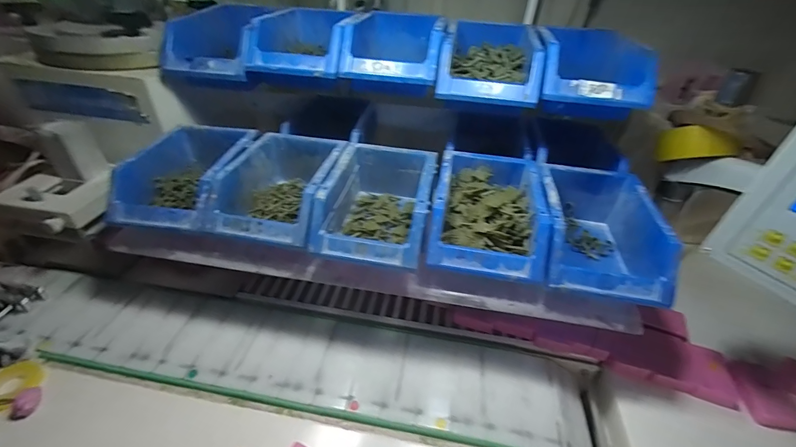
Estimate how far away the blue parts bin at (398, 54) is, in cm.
51.1
